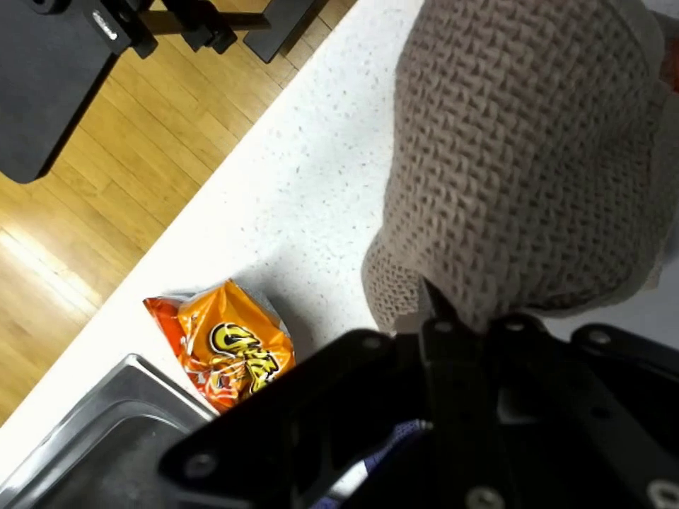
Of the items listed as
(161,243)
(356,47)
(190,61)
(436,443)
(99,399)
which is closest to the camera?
(436,443)

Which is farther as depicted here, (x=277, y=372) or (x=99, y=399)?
(x=99, y=399)

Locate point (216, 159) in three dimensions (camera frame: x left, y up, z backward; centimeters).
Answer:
(31.3, 24.2, -132.2)

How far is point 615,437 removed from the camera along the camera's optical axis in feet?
0.262

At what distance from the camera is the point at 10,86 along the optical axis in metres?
0.414

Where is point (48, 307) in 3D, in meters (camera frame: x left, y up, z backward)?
(0.934, -0.171, -1.691)

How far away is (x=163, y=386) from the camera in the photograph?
45.8 centimetres

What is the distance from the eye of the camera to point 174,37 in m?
1.212

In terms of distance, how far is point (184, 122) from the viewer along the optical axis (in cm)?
129.9

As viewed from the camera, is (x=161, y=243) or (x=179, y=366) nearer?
(x=161, y=243)

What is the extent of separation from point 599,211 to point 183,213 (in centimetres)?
30.7

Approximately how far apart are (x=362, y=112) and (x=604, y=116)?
0.669 ft

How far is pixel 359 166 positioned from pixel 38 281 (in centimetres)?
163.6

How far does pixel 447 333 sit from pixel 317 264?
25.9cm

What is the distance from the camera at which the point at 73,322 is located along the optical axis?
66.65 inches

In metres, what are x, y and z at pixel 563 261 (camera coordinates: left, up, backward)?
(-0.058, -0.002, -0.133)

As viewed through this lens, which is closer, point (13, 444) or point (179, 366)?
point (179, 366)

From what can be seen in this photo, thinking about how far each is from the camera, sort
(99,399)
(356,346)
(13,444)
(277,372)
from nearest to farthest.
(356,346), (277,372), (99,399), (13,444)

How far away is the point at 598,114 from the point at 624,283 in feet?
0.156

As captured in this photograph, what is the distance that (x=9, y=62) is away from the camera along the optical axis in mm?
405

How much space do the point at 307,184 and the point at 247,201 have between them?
0.154 ft

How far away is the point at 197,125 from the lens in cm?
129.3

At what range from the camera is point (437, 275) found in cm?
13.6
